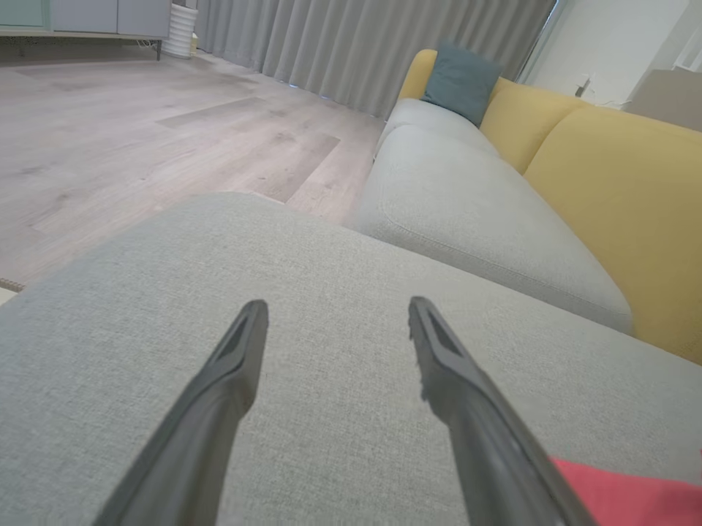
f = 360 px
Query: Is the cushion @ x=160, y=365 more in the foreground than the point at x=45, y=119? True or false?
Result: true
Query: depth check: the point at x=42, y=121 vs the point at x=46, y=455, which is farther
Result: the point at x=42, y=121
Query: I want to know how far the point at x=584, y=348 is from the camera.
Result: approx. 40.0 centimetres
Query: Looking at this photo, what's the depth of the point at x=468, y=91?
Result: approx. 253.7 centimetres
